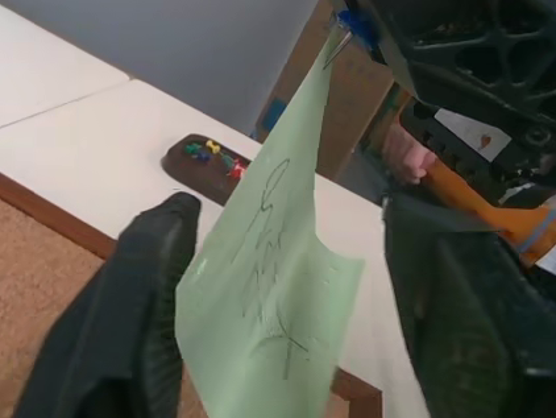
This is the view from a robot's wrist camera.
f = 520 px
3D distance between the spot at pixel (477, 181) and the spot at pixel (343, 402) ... 18.3 cm
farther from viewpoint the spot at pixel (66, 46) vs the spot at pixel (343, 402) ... the spot at pixel (66, 46)
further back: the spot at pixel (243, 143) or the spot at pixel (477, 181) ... the spot at pixel (243, 143)
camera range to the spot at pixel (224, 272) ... 8.9 cm
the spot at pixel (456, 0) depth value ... 8.9 cm
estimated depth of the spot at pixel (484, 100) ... 10.2 cm
